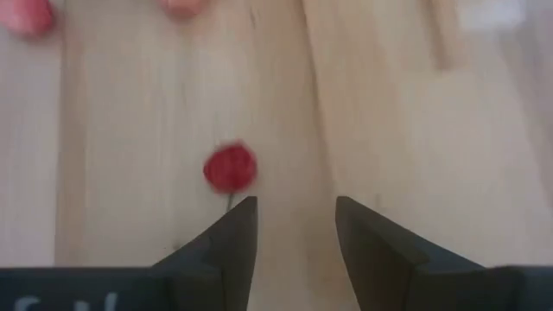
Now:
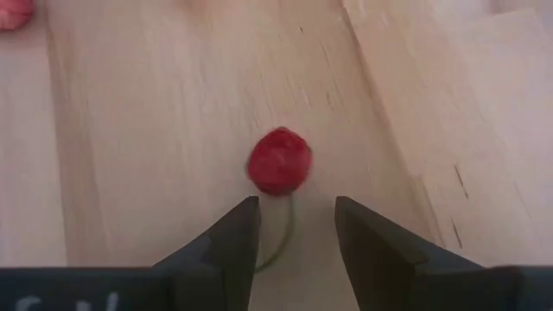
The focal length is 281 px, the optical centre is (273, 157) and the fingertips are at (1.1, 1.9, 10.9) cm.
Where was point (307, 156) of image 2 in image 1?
[253, 165]
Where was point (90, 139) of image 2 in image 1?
[87, 139]
